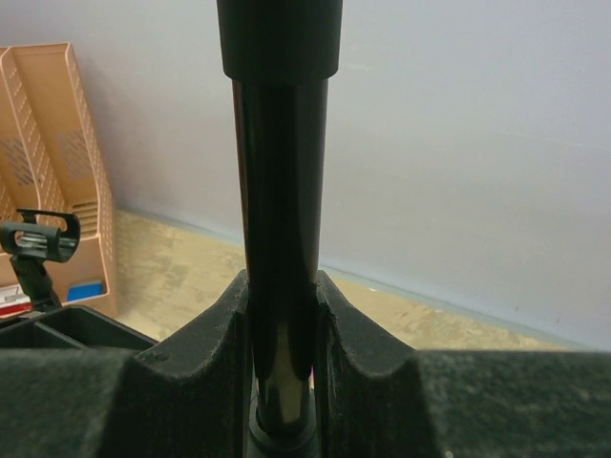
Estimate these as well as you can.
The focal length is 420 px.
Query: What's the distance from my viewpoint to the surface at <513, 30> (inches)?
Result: 16.2 inches
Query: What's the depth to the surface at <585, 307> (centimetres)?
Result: 51.5 centimetres
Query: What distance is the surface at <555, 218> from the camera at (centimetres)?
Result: 47.9 centimetres
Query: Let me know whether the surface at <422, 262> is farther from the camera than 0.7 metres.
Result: no
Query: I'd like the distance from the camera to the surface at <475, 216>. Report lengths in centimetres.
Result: 51.4 centimetres
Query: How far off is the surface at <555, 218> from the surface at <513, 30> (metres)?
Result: 0.209 metres
